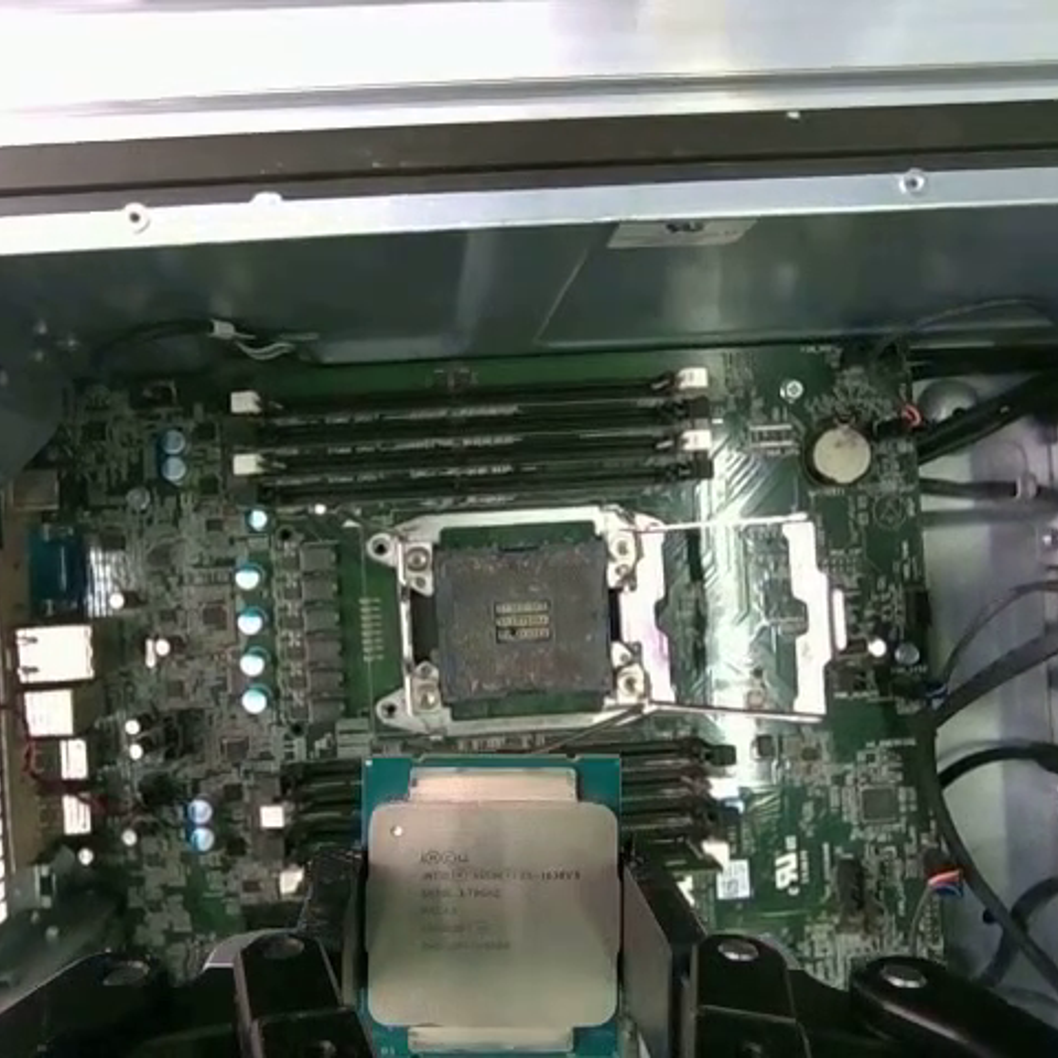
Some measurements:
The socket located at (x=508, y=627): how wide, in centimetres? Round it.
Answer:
The socket located at (x=508, y=627): about 9 cm.
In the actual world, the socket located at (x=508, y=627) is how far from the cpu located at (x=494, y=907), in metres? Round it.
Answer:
The distance is about 0.16 m.
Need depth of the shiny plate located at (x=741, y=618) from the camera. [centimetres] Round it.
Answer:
Looks like 30 cm.
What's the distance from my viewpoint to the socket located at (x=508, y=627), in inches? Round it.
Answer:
Roughly 12 in from the viewpoint.
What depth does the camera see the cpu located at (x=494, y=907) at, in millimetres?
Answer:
Its depth is about 147 mm.
